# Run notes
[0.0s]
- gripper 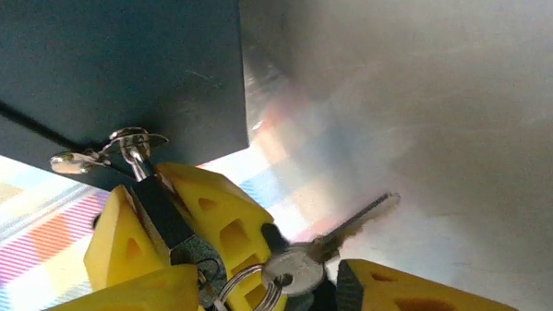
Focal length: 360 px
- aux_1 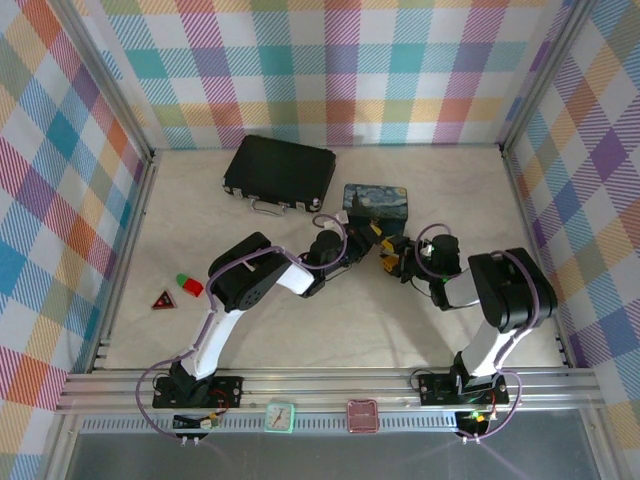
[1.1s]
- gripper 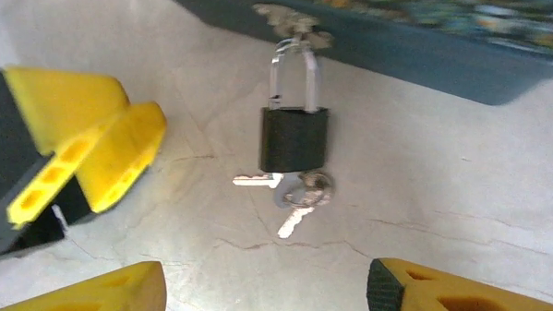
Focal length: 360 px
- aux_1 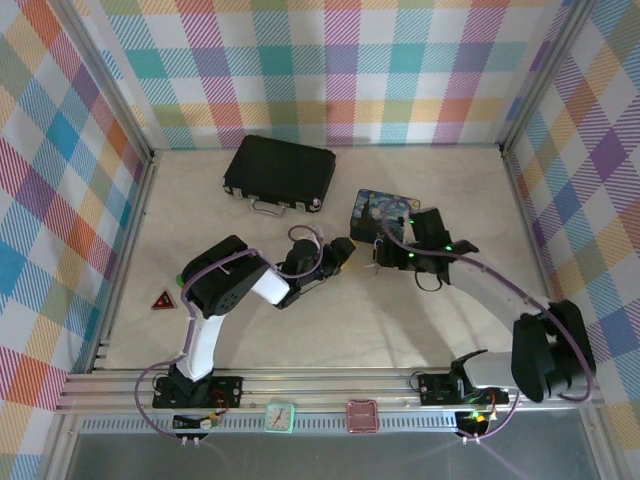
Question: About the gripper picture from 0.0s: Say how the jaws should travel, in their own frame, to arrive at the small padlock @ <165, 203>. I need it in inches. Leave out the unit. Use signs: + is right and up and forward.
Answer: (-1.1, 0.6, 0.5)

